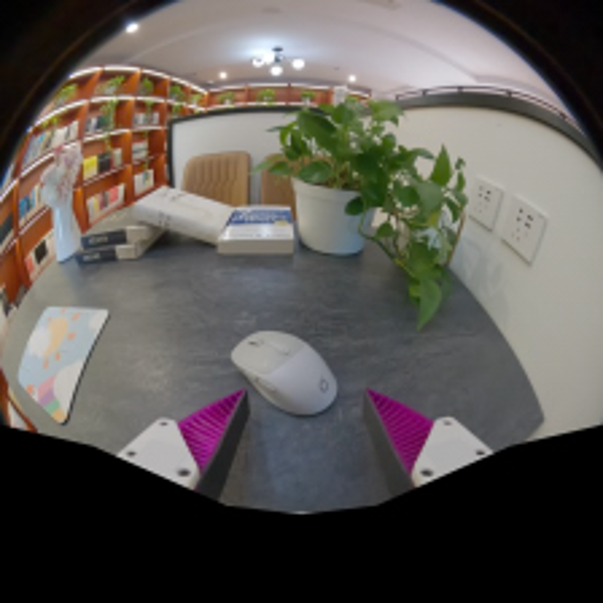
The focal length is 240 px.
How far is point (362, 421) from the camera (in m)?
0.191
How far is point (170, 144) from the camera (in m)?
1.043
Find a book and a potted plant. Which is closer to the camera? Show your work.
Book: pixel (259, 230), depth ~ 43.2 cm
Potted plant: pixel (343, 162), depth ~ 28.1 cm
Comparison: 28.1 < 43.2
Answer: potted plant
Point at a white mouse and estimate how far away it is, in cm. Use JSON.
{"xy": [289, 372], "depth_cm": 18.7}
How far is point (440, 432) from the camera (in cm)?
8.3
